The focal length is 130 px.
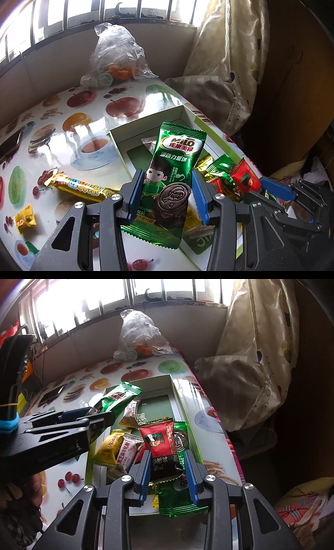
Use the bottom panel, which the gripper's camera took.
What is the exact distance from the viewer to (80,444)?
83 millimetres

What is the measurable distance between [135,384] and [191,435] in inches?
6.77

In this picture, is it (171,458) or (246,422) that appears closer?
(171,458)

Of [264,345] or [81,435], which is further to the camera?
[264,345]

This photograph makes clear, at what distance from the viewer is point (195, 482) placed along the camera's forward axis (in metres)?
0.073

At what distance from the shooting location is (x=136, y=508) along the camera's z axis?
13.2 centimetres

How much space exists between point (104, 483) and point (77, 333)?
25.61 inches

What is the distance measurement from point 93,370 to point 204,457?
0.526 meters

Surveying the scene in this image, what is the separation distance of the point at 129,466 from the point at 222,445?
0.139m

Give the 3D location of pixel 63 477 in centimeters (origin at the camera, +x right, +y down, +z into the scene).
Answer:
(-19.0, 10.5, 16.1)

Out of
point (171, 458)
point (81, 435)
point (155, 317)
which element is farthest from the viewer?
point (155, 317)

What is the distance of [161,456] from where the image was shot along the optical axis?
11.3 cm

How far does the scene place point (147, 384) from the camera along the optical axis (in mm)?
267

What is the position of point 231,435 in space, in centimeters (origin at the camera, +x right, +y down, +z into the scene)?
(28.4, 6.5, 50.9)

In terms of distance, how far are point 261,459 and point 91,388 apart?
85.2 centimetres

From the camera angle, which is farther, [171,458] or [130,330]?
[130,330]

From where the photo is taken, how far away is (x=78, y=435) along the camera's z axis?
0.081 metres

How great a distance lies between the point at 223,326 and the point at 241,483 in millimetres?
653

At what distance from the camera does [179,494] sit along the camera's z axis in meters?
0.105

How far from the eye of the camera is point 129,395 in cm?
16.4

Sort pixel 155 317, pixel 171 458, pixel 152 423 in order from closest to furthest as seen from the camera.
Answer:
pixel 171 458, pixel 152 423, pixel 155 317

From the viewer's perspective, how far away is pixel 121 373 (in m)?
0.374

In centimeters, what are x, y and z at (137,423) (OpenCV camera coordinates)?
(-5.0, 0.5, 21.8)
